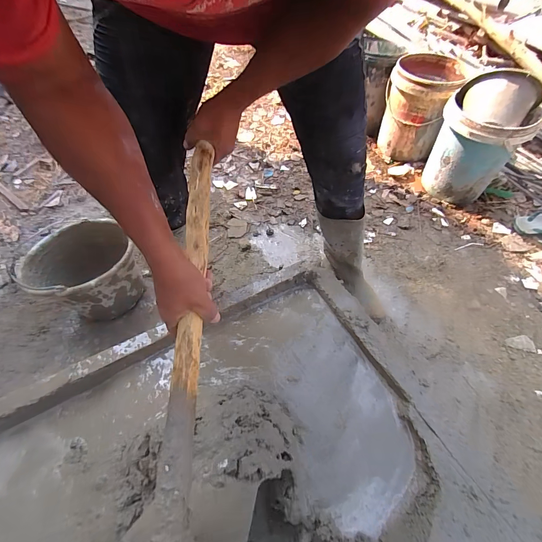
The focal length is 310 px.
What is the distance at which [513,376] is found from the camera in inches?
35.61

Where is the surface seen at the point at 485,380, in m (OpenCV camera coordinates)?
(0.620, 0.316, 0.887)

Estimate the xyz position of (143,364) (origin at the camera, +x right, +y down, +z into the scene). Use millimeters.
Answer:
(-320, 234, 770)

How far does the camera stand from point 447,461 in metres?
0.66

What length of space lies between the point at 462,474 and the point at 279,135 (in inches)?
60.76

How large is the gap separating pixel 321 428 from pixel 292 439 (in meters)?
0.07

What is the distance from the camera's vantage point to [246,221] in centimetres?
126.5

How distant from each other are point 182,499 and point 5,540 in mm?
510

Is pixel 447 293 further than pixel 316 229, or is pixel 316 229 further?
pixel 316 229

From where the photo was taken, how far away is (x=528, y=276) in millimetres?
1109

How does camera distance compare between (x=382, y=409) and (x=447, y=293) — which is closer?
(x=382, y=409)

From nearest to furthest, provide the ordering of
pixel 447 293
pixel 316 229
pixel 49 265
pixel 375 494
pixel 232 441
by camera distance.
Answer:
pixel 232 441 → pixel 375 494 → pixel 49 265 → pixel 447 293 → pixel 316 229

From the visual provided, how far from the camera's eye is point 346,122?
598mm

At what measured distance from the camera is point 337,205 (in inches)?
29.74

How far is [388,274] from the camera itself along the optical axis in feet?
3.58

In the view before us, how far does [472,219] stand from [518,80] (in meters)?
0.49

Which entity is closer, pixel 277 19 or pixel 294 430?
pixel 277 19

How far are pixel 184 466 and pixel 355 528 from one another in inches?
17.44

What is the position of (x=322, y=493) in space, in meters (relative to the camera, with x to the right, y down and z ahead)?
(0.108, 0.470, 0.648)

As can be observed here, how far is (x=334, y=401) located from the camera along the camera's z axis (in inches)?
29.67

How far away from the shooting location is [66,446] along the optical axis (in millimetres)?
684

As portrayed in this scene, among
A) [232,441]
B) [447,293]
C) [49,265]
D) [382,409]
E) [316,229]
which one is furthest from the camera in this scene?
[316,229]

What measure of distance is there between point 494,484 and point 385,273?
0.63 meters
